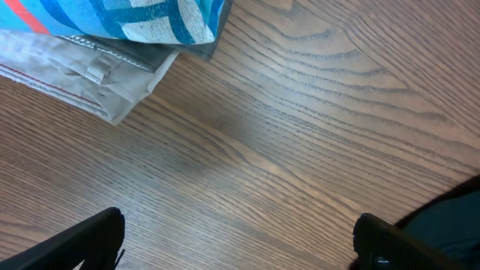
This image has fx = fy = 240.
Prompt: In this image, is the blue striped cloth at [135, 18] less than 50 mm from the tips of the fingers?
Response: no

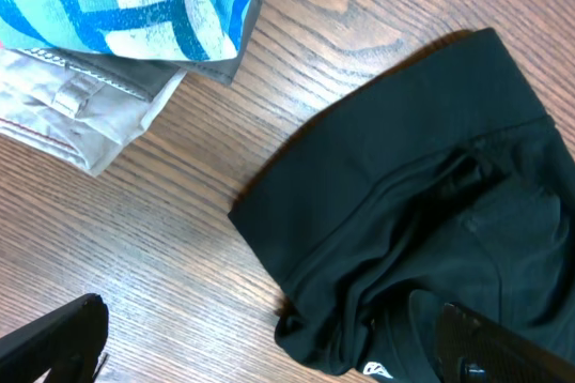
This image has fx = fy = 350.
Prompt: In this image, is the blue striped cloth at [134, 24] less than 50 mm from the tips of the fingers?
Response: no

